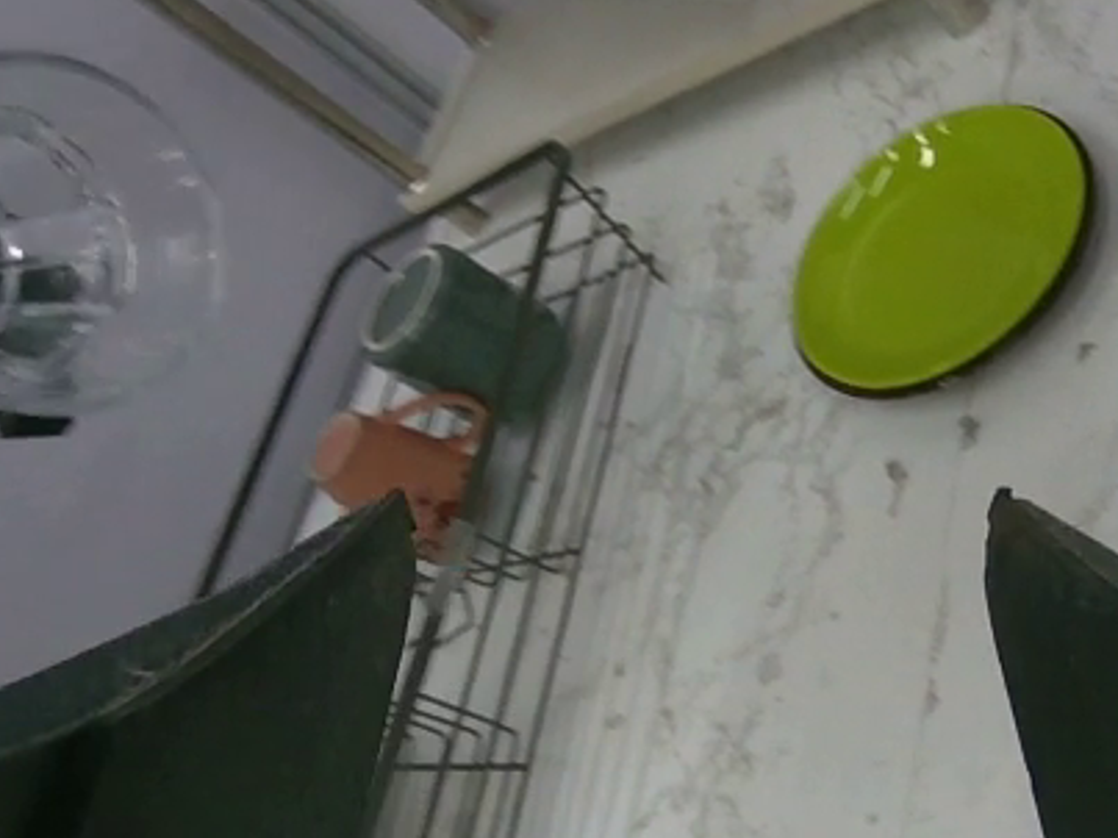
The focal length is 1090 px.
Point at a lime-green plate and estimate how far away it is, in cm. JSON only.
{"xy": [952, 234], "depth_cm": 50.4}
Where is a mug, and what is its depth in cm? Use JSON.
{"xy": [367, 456], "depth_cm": 60.1}
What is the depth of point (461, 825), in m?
0.548
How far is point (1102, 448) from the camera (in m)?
0.410
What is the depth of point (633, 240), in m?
0.721
